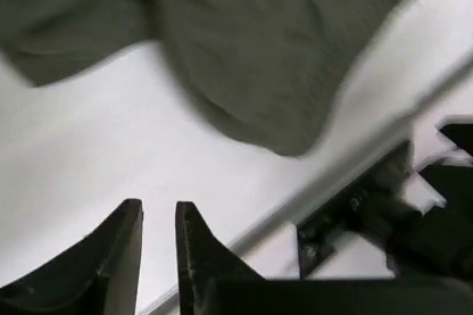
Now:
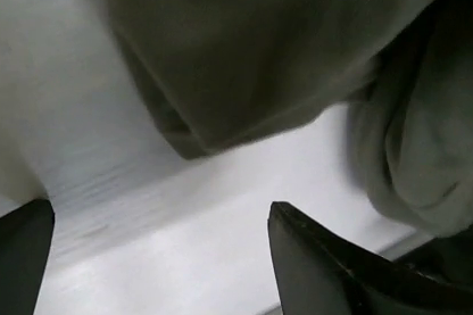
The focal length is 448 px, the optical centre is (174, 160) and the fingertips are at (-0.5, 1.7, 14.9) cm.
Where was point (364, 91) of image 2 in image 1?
[150, 30]
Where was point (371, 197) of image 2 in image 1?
[220, 129]
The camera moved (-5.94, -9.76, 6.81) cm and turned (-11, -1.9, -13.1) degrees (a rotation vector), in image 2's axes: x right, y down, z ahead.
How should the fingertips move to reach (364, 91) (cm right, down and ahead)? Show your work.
Match in image 1: (150, 30)
Lens distortion: small
Without the rotation = (150, 30) rotated by (11, 1.9, 13.1) degrees = (206, -70)
Disparity in y = -70 - 91 = -161 px
Pixels from centre = -70 - 160 = -230 px
Depth = (focal length * move down - pixels from centre * move ahead) / disparity = (448 * (-9.76) - (-230) * 6.81) / (-161) = (-4372.48 - (-1566.3)) / (-161) = -2806.18 / (-161) = 17.4 cm
Right of the camera = (x - centre x) * depth / focal length = (364 - 174) * 17.4 / 448 = 7.4 cm
Down from the camera = (y - centre y) * depth / focal length = (91 - 160) * 17.4 / 448 = -2.7 cm
Offset = (right, down, depth) - fingertips = (7.4, -2.7, 17.4) - (-0.5, 1.7, 14.9) = (7.9, -4.4, 2.5) cm
Would the fingertips close on that exact spot? no
